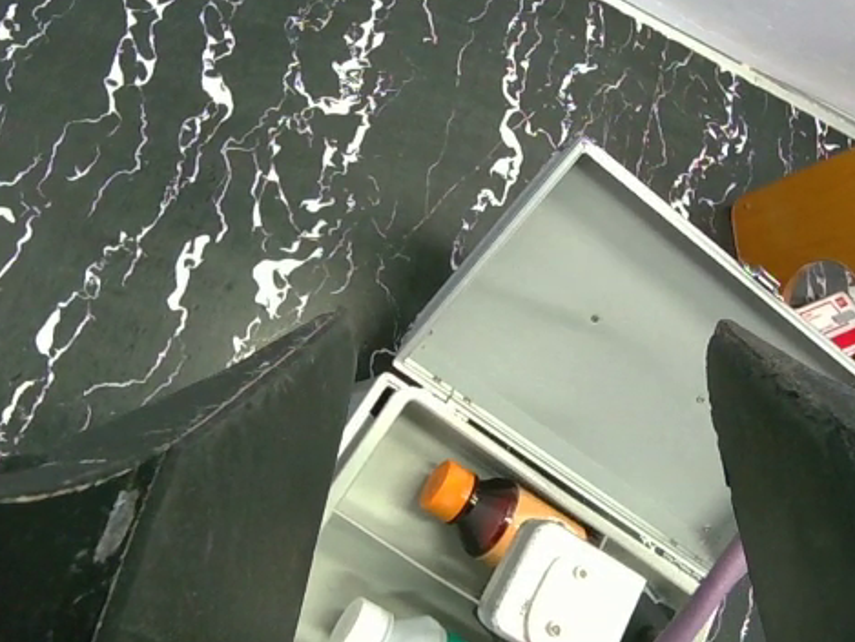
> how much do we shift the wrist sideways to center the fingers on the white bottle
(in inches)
3.1 left
